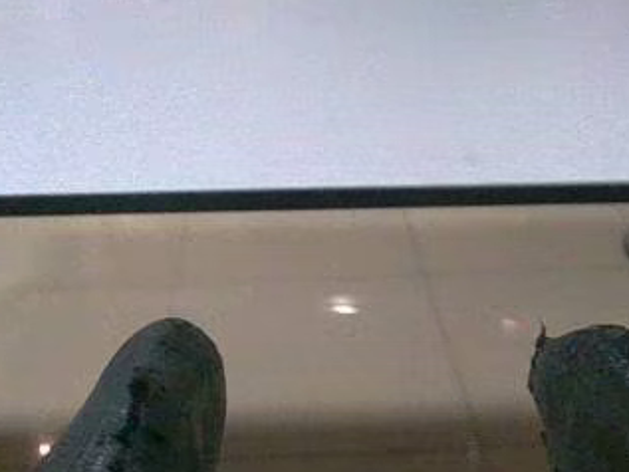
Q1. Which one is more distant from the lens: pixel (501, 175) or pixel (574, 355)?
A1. That would be pixel (501, 175).

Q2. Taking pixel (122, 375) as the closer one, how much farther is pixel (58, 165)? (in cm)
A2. Roughly 42 centimetres farther from the camera.

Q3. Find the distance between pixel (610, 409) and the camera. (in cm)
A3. Approximately 8 centimetres.

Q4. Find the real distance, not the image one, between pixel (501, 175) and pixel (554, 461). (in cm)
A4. Straight line: 40 centimetres.

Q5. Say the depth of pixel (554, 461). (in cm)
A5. Close to 10 centimetres.

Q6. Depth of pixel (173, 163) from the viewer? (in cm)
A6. Maybe 50 centimetres.

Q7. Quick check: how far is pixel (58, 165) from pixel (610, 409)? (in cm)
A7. It comes to 46 centimetres.

